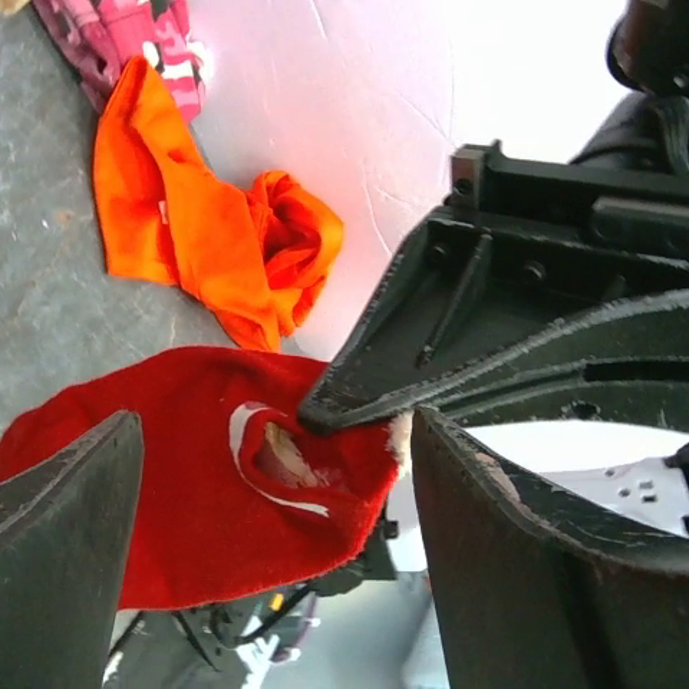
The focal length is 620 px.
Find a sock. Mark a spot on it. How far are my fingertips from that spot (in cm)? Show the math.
Where the fingertips would meet: pixel (274, 424), depth: about 14.9 cm
Sock: pixel (180, 504), depth: about 18.6 cm
Forward = object depth - fingertip depth = 18.6 - 14.9 = 3.7 cm
Right of the fingertips: about -2.9 cm
Down from the fingertips: about 2.9 cm
Total distance = sqrt(forward^2 + right^2 + down^2) = sqrt(3.7^2 + (-2.9)^2 + 2.9^2) = 5.5 cm
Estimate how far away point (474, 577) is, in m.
0.099
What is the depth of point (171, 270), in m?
0.559
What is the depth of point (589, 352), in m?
0.167
